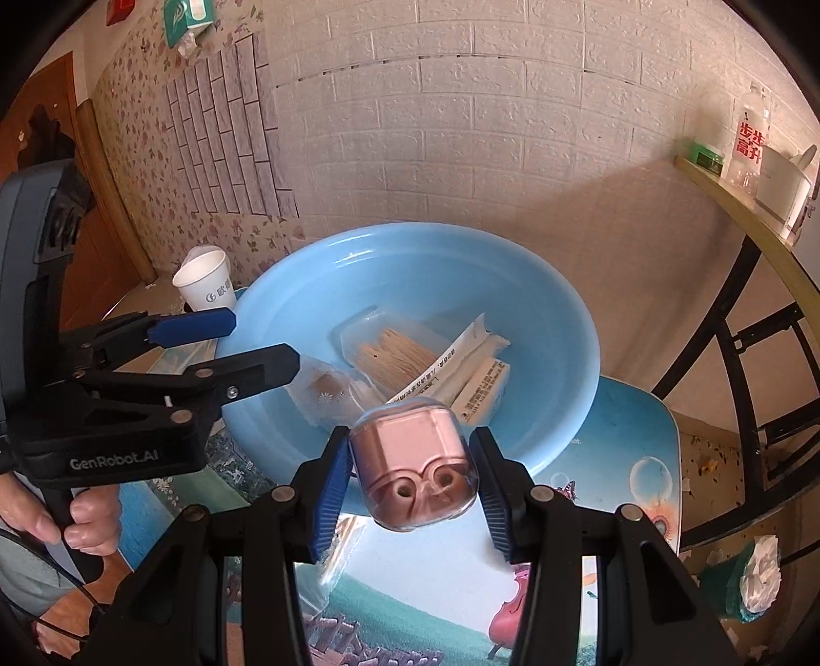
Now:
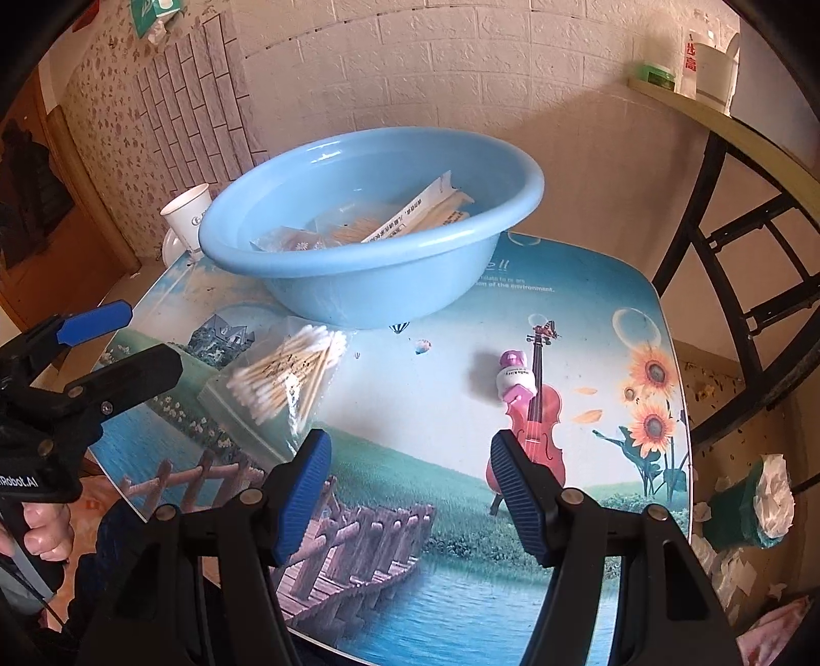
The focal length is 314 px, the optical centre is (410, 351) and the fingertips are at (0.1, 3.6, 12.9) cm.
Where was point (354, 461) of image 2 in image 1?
[376, 612]
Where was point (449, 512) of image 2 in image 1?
[454, 656]
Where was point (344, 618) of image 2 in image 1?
out of view
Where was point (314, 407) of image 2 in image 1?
[343, 560]
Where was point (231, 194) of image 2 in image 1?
[259, 291]
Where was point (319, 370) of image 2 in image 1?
[348, 530]
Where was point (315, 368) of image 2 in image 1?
[344, 528]
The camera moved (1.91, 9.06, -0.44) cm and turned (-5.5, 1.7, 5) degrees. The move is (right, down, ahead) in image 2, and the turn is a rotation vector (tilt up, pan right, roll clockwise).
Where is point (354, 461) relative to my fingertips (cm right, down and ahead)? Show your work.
In image 1: (376, 612)
Lens distortion: too large to triangulate
Depth by eye ≈ 16.8 cm
Right of the camera ≈ -3.2 cm
Down from the camera ≈ 6.2 cm
Offset = (right, down, depth) − fingertips = (-3.2, 6.2, 16.8) − (0.1, 3.6, 12.9) = (-3.3, 2.6, 3.9) cm
Between the fingers? no
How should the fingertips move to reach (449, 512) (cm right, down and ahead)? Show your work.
In image 1: (454, 656)
Lens distortion: too large to triangulate
Depth by eye ≈ 14.7 cm
Right of the camera ≈ 2.0 cm
Down from the camera ≈ 8.3 cm
Offset = (right, down, depth) − fingertips = (2.0, 8.3, 14.7) − (0.1, 3.6, 12.9) = (1.9, 4.7, 1.8) cm
Between the fingers? no
